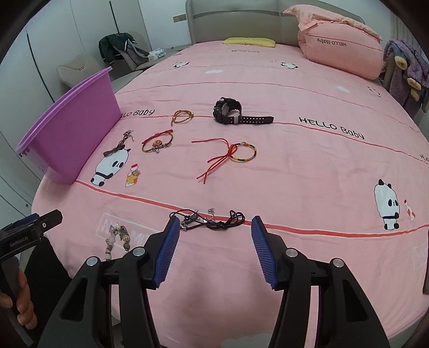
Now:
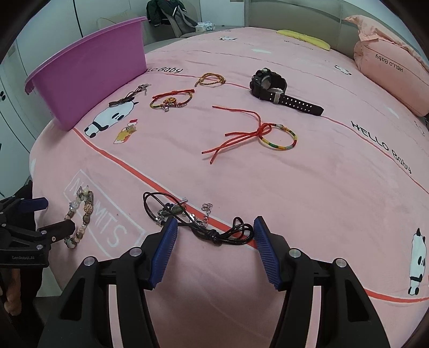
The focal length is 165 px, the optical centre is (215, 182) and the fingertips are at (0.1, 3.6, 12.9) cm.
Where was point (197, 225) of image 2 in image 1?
[210, 222]
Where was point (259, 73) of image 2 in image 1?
[218, 104]
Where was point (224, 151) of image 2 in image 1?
[210, 173]
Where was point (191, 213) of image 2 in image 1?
[204, 217]
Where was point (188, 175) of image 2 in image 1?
[193, 195]
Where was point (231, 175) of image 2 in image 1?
[220, 187]
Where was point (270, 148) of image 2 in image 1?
[240, 162]
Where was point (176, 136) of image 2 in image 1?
[174, 171]
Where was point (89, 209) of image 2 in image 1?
[126, 238]
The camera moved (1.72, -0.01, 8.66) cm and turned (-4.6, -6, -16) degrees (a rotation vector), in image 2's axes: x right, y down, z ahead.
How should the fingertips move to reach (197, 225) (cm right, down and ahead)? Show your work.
Same point in image 1: (210, 222)
Lens distortion: small
Corrected for the turn = (210, 222) rotated by (4.6, 6, 16) degrees = (218, 208)
Parallax in x = 218 − 197 = 21 px
Pixels from centre = 218 − 215 = 3 px
Depth = (focal length × move right − pixels from centre × move ahead) / parallax = (165 × 1.72 − 3 × 8.66) / 21 = (283.8 − 25.98) / 21 = 257.82 / 21 = 12.3 cm
Right of the camera = (x − centre x) × depth / focal length = (197 − 215) × 12.3 / 165 = -1.3 cm
Down from the camera = (y − centre y) × depth / focal length = (225 − 182) × 12.3 / 165 = 3.2 cm
Offset = (right, down, depth) − fingertips = (-1.3, 3.2, 12.3) − (0.1, 3.6, 12.9) = (-1.4, -0.4, -0.6) cm
Between the fingers? yes
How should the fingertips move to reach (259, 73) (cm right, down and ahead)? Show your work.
Same point in image 1: (218, 104)
Lens distortion: too large to triangulate
Estimated depth ≈ 22.9 cm
Right of the camera ≈ 7.5 cm
Down from the camera ≈ -18.6 cm
Offset = (right, down, depth) − fingertips = (7.5, -18.6, 22.9) − (0.1, 3.6, 12.9) = (7.4, -22.2, 10.0) cm
Between the fingers? no
